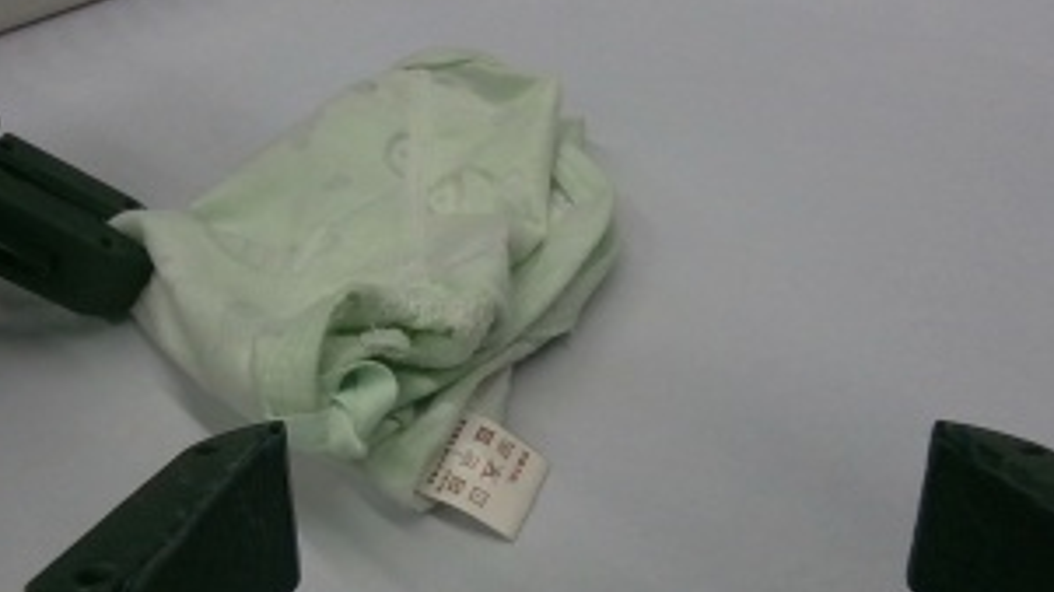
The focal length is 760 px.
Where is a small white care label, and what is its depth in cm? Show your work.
Pixel: (488, 478)
Opposite edges: (447, 451), (533, 497)
Span in the image = sqrt((533 - 447)^2 + (497 - 451)^2) = 98 px
True span ≈ 2.0 cm
Distance = focal length * true span / span in the image = 760 * 2.0 / 98 = 15.5 cm
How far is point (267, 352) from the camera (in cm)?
13.4
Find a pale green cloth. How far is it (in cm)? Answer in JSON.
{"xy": [393, 253], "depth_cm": 17.5}
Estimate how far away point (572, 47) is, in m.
0.286
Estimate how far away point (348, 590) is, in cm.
14.3
